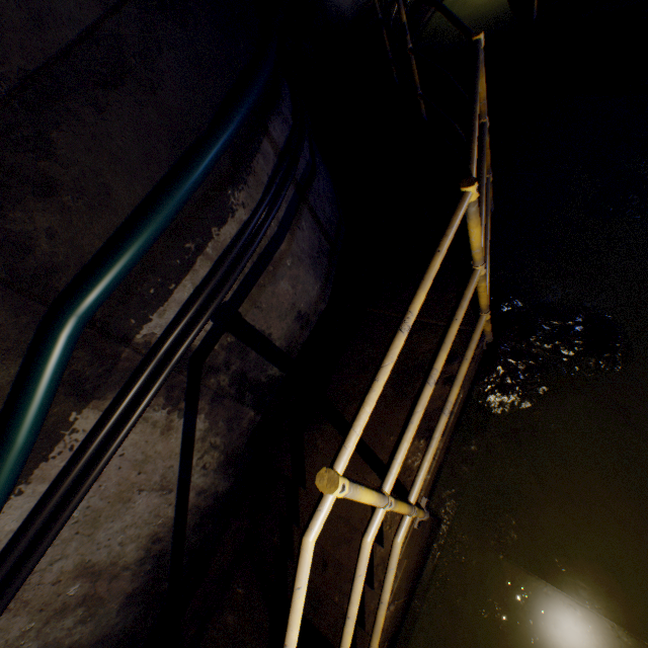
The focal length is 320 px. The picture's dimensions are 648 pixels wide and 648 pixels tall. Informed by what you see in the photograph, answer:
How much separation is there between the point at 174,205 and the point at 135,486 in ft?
5.57

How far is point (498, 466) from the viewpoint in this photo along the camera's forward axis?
2.66m

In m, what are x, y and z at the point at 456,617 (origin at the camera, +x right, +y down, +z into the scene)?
(0.94, 2.09, 2.31)

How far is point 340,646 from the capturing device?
54.6 inches

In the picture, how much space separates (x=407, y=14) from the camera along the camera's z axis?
20.6ft

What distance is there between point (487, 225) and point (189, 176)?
6.62 ft

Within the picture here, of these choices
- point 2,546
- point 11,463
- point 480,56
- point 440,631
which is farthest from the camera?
point 440,631

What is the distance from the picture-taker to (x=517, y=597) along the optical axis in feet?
7.31

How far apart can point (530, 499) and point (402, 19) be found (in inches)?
177

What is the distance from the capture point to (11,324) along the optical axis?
136 centimetres

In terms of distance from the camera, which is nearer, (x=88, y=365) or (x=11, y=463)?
(x=11, y=463)

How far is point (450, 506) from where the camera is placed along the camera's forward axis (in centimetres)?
256

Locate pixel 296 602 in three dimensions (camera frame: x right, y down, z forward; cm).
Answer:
(-8, 82, 95)

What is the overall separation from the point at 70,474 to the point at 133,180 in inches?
58.7

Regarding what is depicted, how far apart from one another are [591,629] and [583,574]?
0.91 feet

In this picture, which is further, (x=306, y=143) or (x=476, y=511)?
(x=306, y=143)

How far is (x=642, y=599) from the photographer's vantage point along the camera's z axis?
1991 mm

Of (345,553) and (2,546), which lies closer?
(2,546)

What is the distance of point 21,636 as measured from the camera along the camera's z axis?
171 centimetres

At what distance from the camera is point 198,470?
236 centimetres

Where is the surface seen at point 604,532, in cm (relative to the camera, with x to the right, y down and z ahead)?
(191, 142, 221)

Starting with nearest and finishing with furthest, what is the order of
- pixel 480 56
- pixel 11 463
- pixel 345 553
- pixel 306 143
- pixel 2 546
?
pixel 11 463
pixel 2 546
pixel 480 56
pixel 345 553
pixel 306 143

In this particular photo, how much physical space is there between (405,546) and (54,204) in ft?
7.97
